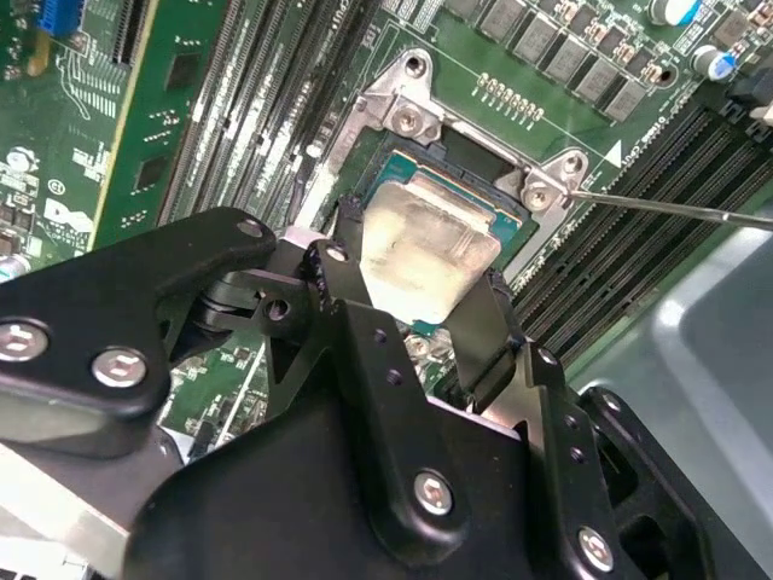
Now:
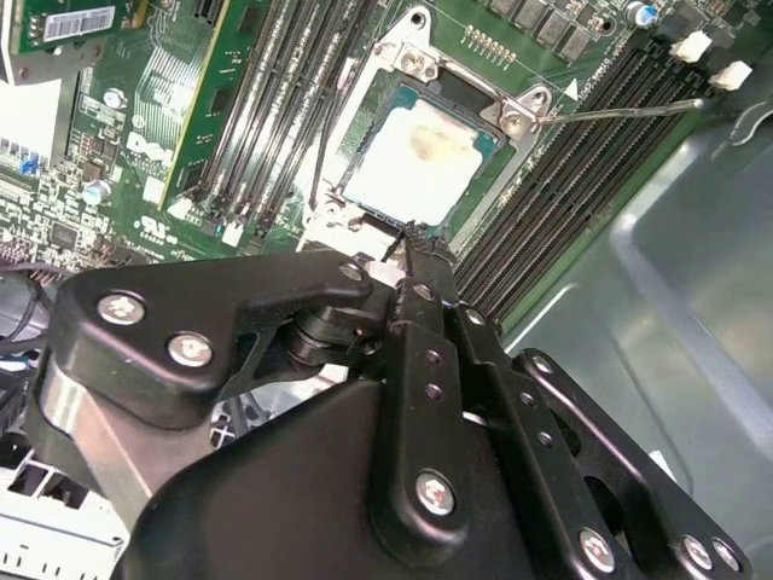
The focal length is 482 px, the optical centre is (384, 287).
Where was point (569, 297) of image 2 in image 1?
hidden
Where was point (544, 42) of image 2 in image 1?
[582, 97]
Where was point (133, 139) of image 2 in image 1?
[52, 207]
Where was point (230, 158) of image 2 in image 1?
hidden
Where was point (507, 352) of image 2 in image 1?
hidden
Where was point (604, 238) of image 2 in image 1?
[643, 325]
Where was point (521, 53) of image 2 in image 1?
[550, 109]
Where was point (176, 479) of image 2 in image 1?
on the gripper
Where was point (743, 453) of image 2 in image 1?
out of view
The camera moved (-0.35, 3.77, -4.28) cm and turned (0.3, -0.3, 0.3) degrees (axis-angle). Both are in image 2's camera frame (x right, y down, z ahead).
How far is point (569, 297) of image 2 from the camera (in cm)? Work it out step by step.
Match in image 1: hidden, so can't triangulate
Estimated depth ≈ 22.6 cm
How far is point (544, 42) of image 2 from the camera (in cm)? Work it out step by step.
Match in image 1: (582, 97)
Lens distortion: small
Without the rotation = (582, 97) rotated by (-0.3, 0.3, -0.3) degrees = (584, 98)
Shift in y = 98 - 42 = 56 px
Pixels from centre = 98 - 287 = -189 px
Depth = (focal length × move down - pixels from centre × move ahead) / shift = (482 × 3.77 - (-189) × (-4.28)) / 56 = (1817.14 - 808.92) / 56 = 1008.22 / 56 = 18.0 cm
